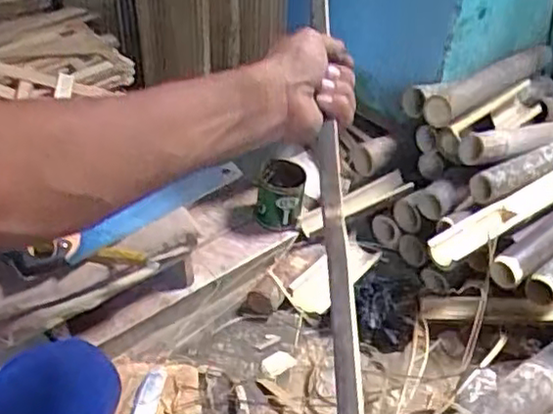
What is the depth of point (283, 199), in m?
1.367
